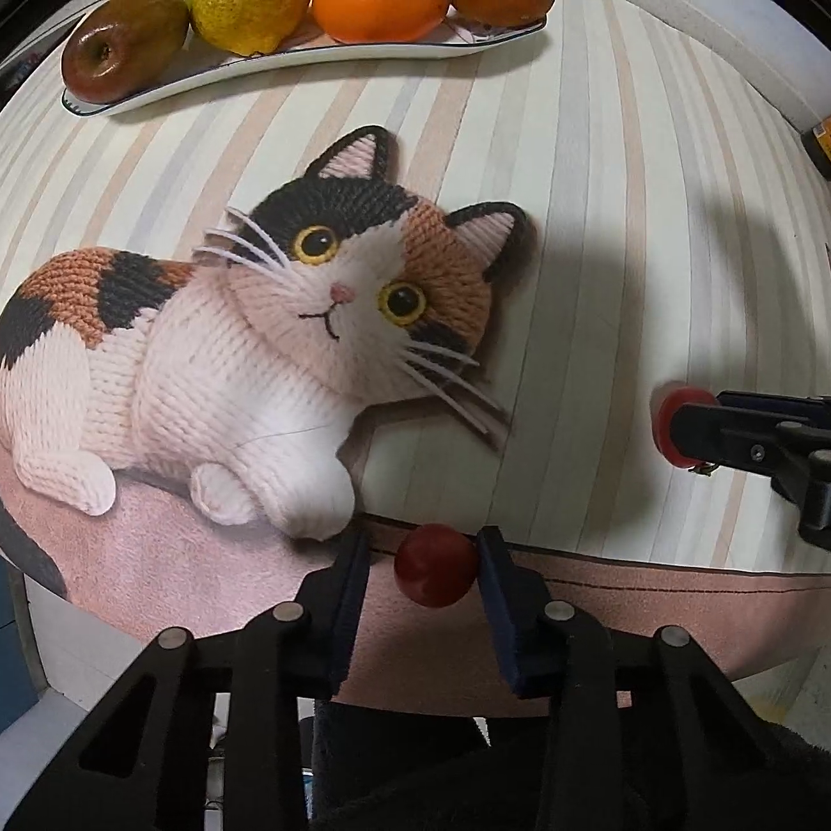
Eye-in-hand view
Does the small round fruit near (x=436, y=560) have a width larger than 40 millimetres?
No
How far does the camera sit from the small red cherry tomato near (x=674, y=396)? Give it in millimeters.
Along the camera's viewing axis, the small red cherry tomato near (x=674, y=396) is 123 millimetres out.
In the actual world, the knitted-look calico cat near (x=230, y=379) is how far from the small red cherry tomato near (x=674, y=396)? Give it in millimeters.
The straight-line distance between the knitted-look calico cat near (x=230, y=379) and the small red cherry tomato near (x=674, y=396) is 159 millimetres.
